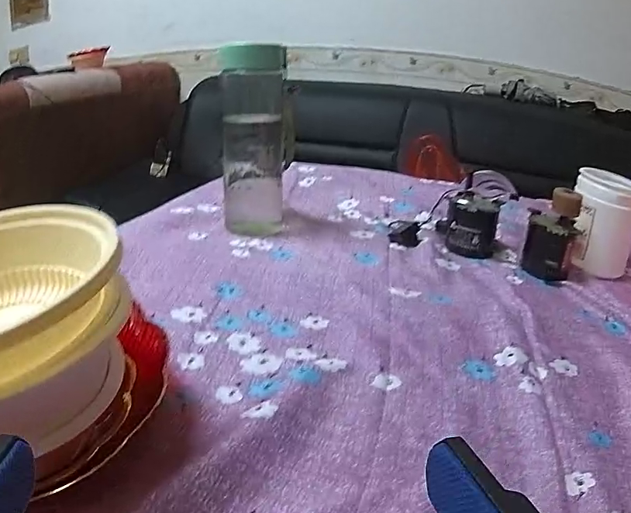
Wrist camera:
(1) What is the depth value of the spot at pixel (174, 210)?
A: 0.6 meters B: 0.3 meters C: 0.2 meters D: 0.9 meters
Solution: A
(2) Determine whether the spot at pixel (385, 214) or the spot at pixel (70, 10) is closer to the camera.
A: the spot at pixel (70, 10) B: the spot at pixel (385, 214)
Solution: B
(3) Guess how far the spot at pixel (72, 102) is from the lens.
A: 0.6 meters B: 0.3 meters C: 1.3 meters
Solution: C
(4) I want to know how far the spot at pixel (141, 12) is from the camera.
A: 1.8 meters B: 2.9 meters
Solution: A
